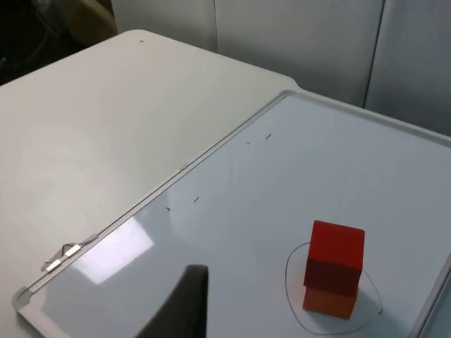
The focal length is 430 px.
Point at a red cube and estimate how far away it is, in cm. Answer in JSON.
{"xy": [334, 267], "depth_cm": 40.2}
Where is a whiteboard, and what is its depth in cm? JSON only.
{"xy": [309, 160], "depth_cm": 66.5}
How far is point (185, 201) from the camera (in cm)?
60.9
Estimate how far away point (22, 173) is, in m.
0.679
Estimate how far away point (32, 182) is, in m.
0.663
